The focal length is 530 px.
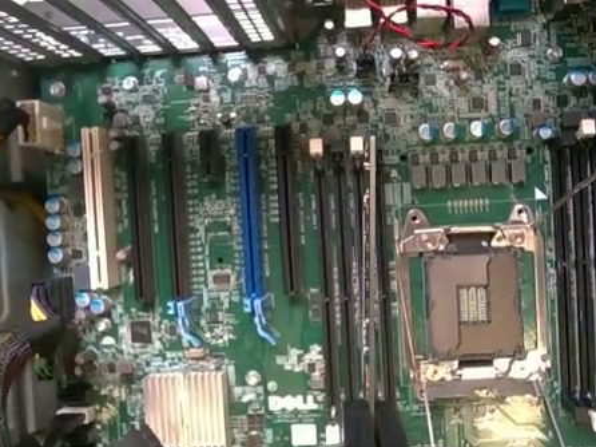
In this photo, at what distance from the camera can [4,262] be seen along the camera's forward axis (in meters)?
0.275

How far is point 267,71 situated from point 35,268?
16.7 centimetres

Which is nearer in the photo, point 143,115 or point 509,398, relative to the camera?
point 509,398

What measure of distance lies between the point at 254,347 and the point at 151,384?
58mm

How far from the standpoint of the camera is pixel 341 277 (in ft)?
0.925

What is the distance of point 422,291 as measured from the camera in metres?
0.278

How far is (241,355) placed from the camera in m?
0.292

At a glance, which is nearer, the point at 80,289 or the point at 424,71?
the point at 424,71

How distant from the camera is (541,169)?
0.885 feet

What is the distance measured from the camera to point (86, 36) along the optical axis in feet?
0.854

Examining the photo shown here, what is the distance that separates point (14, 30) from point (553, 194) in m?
0.274

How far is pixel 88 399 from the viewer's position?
0.994 ft

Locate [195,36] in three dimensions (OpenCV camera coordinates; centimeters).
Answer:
(-5.1, -9.3, 26.6)

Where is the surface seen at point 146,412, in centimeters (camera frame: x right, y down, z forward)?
(-8.2, 10.2, 28.9)

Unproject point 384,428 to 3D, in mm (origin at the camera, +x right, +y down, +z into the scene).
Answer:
(20, 46, 118)

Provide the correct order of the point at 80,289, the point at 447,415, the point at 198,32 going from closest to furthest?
the point at 198,32 → the point at 447,415 → the point at 80,289

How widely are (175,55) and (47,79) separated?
0.075 meters

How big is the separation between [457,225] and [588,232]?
0.068 m

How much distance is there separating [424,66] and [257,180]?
0.108m

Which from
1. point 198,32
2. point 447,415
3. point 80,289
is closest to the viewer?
point 198,32

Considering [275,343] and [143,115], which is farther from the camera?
[143,115]

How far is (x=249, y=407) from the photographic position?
0.962 feet

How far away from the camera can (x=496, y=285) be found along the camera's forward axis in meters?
0.273
